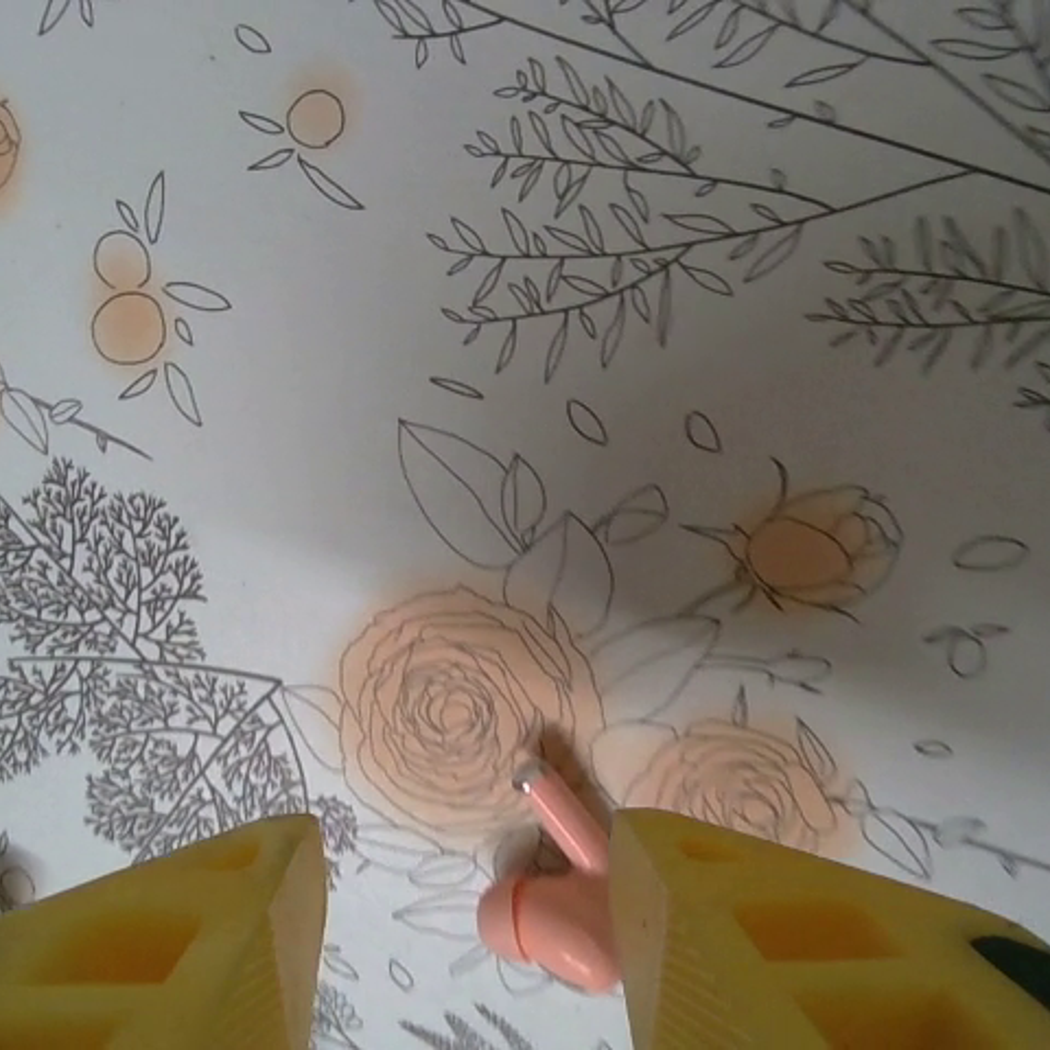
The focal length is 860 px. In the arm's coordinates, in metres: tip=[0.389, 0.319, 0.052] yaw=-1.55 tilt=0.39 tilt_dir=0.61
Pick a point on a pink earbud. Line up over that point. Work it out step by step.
Pink earbud: at (550, 919)
Going straight down, the gripper lands at: (517, 735)
Error right in the image: about 0.007 m
Error up in the image: about -0.023 m
Image right, in the arm's axes = (cos(yaw), sin(yaw)) = (cos(-1.55), sin(-1.55)) = (0.021, -1.000)
Image up, in the arm's axes = (-sin(yaw), cos(yaw)) = (1.000, 0.021)
Move = error right * image right + error up * image up = 0.007 * (0.021, -1.000) + (-0.023) * (1.000, 0.021) = (-0.023, -0.007) m
New position = tip + move = (0.389, 0.319) + (-0.023, -0.007) = (0.366, 0.312) m
Distance to move = sqrt((-0.023)^2 + (-0.007)^2) = 0.024 m
Lined up before moving (within 0.02 m)? 0.024 >= 0.02, so no
